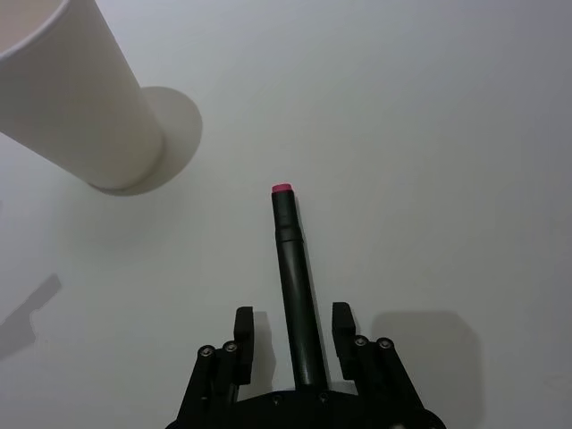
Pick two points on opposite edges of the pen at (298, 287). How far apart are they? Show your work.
Real size ≈ 1.8 cm
Opposite edges: (281, 290), (313, 285)
Size in pixels = √((313 - 281)² + (290 - 285)²) = 32 px
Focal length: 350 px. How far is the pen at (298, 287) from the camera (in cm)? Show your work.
Depth = focal length · real size / size in pixels = 350 · 1.8 / 32 = 19.7 cm
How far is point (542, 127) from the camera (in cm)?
23.0
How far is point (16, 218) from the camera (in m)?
0.244
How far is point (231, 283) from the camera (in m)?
0.210
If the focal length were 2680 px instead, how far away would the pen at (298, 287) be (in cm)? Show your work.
Depth = focal length · real size / size in pixels = 2680 · 1.8 / 32 = 150.8 cm
